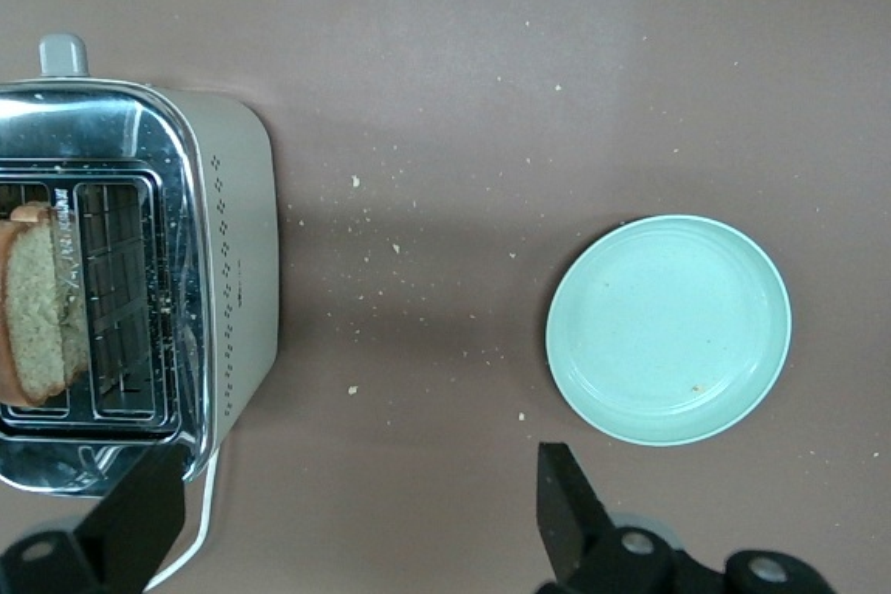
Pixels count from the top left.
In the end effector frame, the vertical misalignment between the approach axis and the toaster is 7.6 cm up.
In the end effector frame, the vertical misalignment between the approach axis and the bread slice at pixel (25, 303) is 1.1 cm up.
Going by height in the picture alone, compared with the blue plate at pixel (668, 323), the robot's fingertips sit lower.
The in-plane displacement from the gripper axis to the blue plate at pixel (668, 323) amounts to 23.7 cm right and 4.8 cm down.
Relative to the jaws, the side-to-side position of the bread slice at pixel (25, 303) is 18.4 cm left.
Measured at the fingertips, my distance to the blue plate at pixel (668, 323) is 41.6 cm.
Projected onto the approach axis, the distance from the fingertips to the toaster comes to 16.7 cm.
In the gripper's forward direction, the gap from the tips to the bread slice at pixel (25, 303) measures 14.6 cm.
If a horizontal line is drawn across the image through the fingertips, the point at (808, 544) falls below it.
